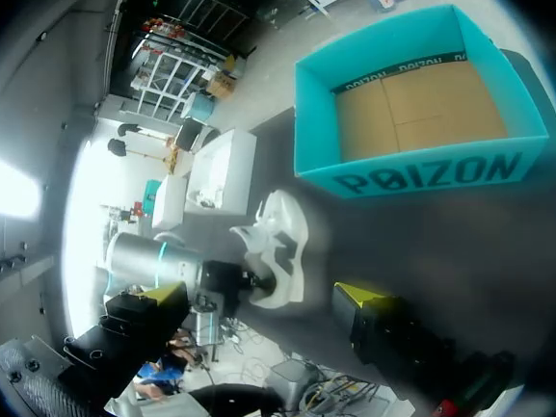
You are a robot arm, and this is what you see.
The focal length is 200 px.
Of the spot at pixel <345, 116> and the spot at pixel <172, 204>, the one nearer the lens is the spot at pixel <345, 116>.
Of the spot at pixel <175, 155> and the shoe at <283, 240>, the one nearer the lens is the shoe at <283, 240>.
Of the spot at pixel <178, 161> and the spot at pixel <313, 144>, the one nearer the lens is the spot at pixel <313, 144>.
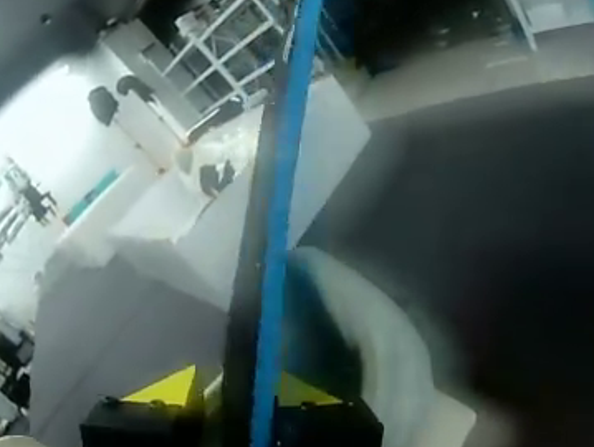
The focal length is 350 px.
Of the spot at pixel <19, 394> and the spot at pixel <330, 221>, the one nearer the lens is the spot at pixel <330, 221>.
Of the spot at pixel <411, 53> and the spot at pixel <111, 124>, the one nearer the lens is the spot at pixel <411, 53>.
Of the spot at pixel <219, 95> and the spot at pixel <181, 406>, the one nearer the lens is the spot at pixel <181, 406>.
